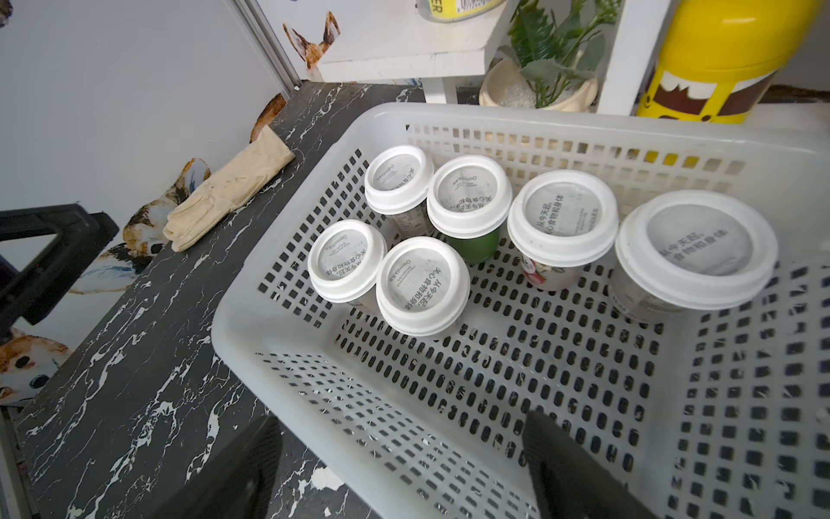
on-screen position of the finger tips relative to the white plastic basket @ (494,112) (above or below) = below
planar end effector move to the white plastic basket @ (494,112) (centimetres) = right 7.7, up 8.4
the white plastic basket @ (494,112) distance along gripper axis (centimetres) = 21.4
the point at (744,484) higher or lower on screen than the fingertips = lower
